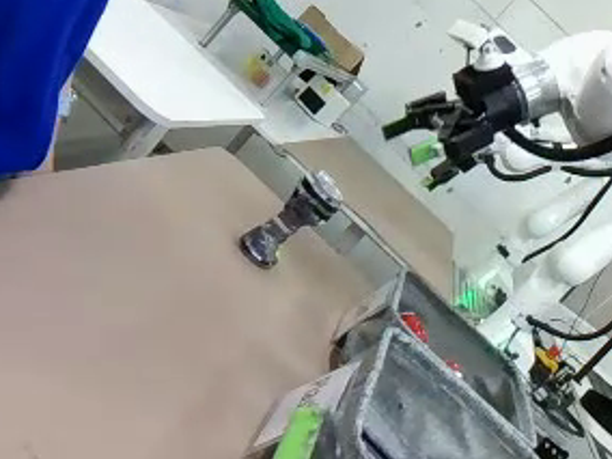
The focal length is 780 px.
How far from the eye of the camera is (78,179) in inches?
28.74

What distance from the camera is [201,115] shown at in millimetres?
1277

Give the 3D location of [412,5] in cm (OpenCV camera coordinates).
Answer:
(48.9, -105.5, 355.3)

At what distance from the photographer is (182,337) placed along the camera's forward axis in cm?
64.6

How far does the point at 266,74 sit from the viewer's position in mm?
2390

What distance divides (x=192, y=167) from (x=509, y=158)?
119.1 centimetres

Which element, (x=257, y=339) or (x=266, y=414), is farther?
(x=257, y=339)

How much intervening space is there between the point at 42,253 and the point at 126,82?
584mm

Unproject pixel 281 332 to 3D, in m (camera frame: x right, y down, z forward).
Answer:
(-0.027, 0.106, 0.800)

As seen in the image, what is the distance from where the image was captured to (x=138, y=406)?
0.519m

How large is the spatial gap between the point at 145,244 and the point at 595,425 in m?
1.761

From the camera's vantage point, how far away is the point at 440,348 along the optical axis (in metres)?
1.056

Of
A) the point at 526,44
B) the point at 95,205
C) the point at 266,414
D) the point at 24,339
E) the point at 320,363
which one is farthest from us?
the point at 526,44

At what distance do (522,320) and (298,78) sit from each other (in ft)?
3.801

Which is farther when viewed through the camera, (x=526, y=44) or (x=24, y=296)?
(x=526, y=44)

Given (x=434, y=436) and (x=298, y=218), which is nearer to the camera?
(x=434, y=436)

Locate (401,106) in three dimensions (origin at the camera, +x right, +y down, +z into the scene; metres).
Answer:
(0.444, -0.575, 3.611)

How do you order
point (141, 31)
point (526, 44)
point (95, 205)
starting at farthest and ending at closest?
point (526, 44)
point (141, 31)
point (95, 205)

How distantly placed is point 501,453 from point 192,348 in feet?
1.050

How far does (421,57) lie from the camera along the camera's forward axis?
3574mm

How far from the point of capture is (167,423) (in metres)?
0.526

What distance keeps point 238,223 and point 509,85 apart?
0.374 meters

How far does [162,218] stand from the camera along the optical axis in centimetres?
81.2
